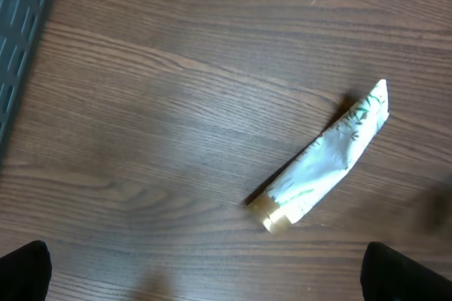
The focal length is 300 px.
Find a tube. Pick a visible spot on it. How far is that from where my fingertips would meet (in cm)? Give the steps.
Where the fingertips would meet: pixel (198, 258), depth ≈ 9.5 cm
Tube: pixel (323, 165), depth ≈ 33.6 cm
Forward = object depth - fingertip depth = 33.6 - 9.5 = 24.1 cm
Right of the fingertips ≈ 13.8 cm
Down from the fingertips ≈ -2.1 cm
Straight-line distance = √(forward² + right² + down²) = √(24.1² + 13.8² + (-2.1)²) = 27.9 cm
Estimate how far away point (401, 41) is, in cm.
37.5
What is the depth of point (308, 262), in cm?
37.5
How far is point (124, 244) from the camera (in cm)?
35.2
